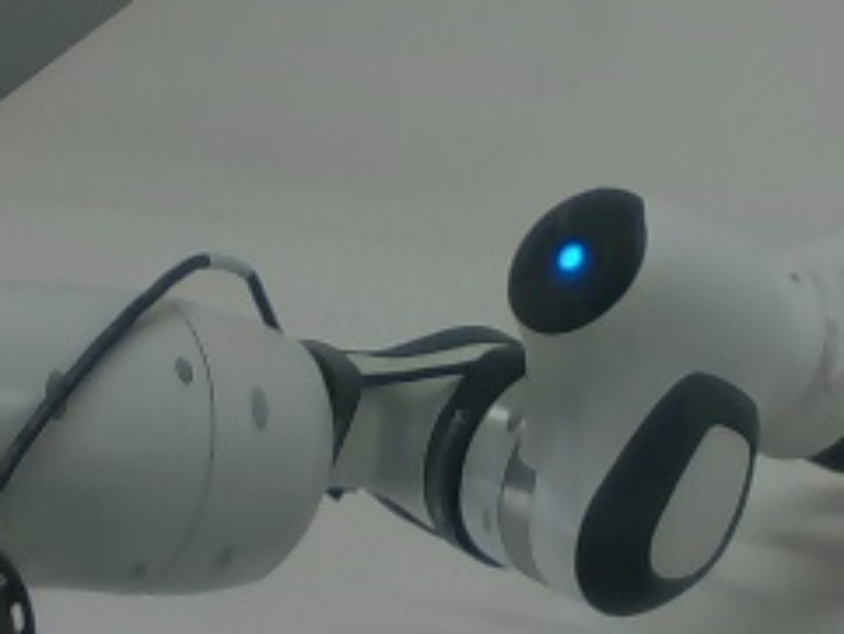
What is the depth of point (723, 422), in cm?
89.4
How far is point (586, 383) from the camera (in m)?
0.881
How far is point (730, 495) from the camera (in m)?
0.908
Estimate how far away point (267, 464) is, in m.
0.737
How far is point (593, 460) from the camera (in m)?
0.886
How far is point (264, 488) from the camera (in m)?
0.738
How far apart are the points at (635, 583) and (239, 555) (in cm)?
21.9
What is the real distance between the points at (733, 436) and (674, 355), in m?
0.046
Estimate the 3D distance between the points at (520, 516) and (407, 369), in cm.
9.2
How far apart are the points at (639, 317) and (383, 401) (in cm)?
13.2
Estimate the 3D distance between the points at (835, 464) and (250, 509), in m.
0.388
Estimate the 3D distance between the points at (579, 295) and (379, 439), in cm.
12.6
